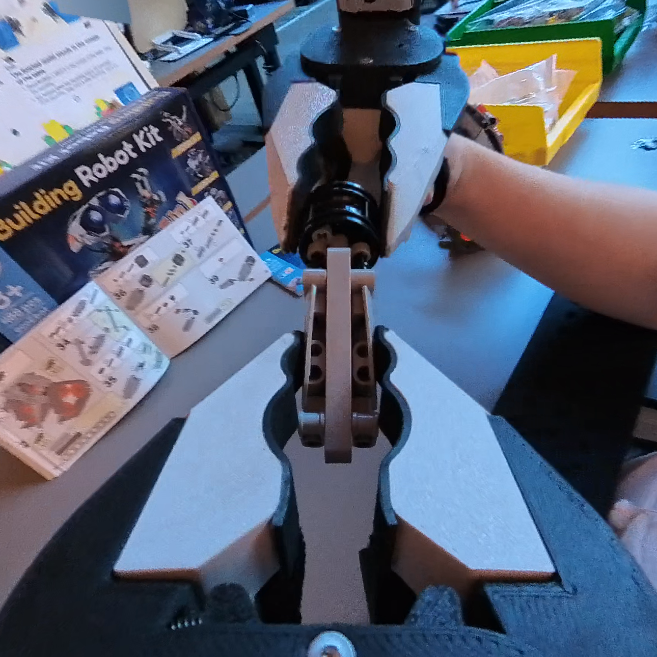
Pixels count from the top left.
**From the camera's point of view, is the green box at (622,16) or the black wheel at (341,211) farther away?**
It would be the green box.

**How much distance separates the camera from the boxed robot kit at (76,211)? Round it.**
Around 45 centimetres.

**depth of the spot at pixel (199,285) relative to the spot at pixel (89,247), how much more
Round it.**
Approximately 7 centimetres.

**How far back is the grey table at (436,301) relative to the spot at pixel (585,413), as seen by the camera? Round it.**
The gap is 16 centimetres.

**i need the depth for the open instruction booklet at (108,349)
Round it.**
About 47 centimetres.

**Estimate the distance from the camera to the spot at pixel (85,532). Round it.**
The spot at pixel (85,532) sits about 7 centimetres away.

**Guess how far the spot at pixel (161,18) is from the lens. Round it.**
Close to 203 centimetres.

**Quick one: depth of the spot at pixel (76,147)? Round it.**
44 centimetres from the camera.

